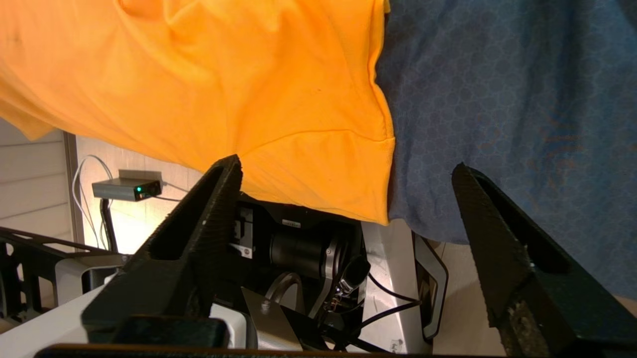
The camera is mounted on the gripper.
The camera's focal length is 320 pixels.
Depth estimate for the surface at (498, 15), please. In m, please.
Maybe 0.150 m.
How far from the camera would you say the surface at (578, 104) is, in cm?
Around 14.7 cm.
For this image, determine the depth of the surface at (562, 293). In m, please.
I'd say 0.073 m.
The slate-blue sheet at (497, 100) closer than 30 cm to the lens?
Yes
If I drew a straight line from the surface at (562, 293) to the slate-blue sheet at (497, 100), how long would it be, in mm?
Around 114 mm.
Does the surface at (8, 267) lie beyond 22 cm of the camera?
Yes
